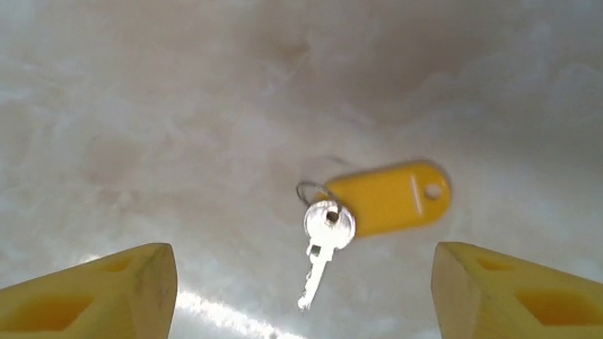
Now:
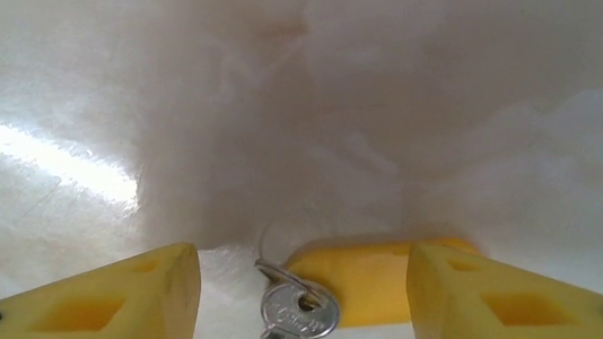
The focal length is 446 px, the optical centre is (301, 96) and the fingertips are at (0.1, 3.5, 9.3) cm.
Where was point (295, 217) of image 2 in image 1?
[316, 159]
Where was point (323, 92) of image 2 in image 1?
[323, 81]
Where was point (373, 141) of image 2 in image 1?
[356, 106]
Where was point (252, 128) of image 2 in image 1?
[286, 107]
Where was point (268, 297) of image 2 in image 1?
[307, 215]
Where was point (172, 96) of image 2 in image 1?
[242, 95]
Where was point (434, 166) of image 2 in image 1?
[397, 117]
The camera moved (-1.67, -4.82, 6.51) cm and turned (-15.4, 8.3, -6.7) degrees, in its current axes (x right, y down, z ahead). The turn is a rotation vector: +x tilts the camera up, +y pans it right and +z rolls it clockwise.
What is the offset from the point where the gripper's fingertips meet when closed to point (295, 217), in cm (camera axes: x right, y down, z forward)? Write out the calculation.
Same point in image 1: (316, 159)
Lens distortion: small
Without the rotation = (316, 159) rotated by (15.4, -8.3, 6.7) degrees = (251, 36)
Parallax in y = 36 - 217 = -181 px
Pixels from centre = 36 - 96 = -60 px
Depth = (focal length · move down - pixels from centre · move ahead) / parallax = (446 · (-4.82) - (-60) · 6.51) / (-181) = (-2149.72 - (-390.6)) / (-181) = -1759.12 / (-181) = 9.7 cm
Right of the camera = (x - centre x) · depth / focal length = (295 - 301) · 9.7 / 446 = -0.1 cm
Down from the camera = (y - centre y) · depth / focal length = (217 - 96) · 9.7 / 446 = 2.6 cm
From the fingertips = (right, down, depth) - fingertips = (-0.1, 2.6, 9.7) - (0.1, 3.5, 9.3) = (-0.2, -0.9, 0.4) cm
Would the fingertips close on that exact spot? maybe
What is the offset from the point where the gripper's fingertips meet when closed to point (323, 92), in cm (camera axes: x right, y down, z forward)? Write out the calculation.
Same point in image 1: (323, 81)
Lens distortion: small
Without the rotation = (323, 81) rotated by (15.4, -8.3, 6.7) degrees = (266, -44)
Parallax in y = -44 - 92 = -136 px
Pixels from centre = -44 - 96 = -140 px
Depth = (focal length · move down - pixels from centre · move ahead) / parallax = (446 · (-4.82) - (-140) · 6.51) / (-136) = (-2149.72 - (-911.4)) / (-136) = -1238.32 / (-136) = 9.1 cm
Right of the camera = (x - centre x) · depth / focal length = (323 - 301) · 9.1 / 446 = 0.4 cm
Down from the camera = (y - centre y) · depth / focal length = (92 - 96) · 9.1 / 446 = -0.1 cm
From the fingertips = (right, down, depth) - fingertips = (0.4, -0.1, 9.1) - (0.1, 3.5, 9.3) = (0.3, -3.6, -0.2) cm
Would the fingertips close on that exact spot? no
